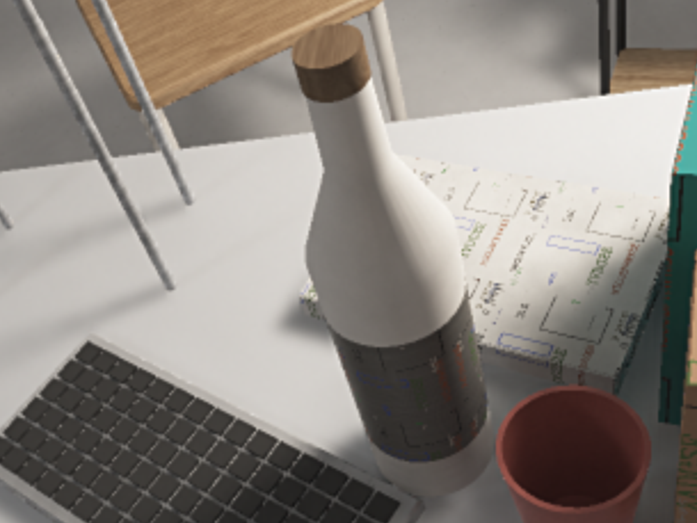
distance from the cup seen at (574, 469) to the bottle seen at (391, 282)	18 centimeters
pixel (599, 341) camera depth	61 centimeters
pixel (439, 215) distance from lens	46 centimeters
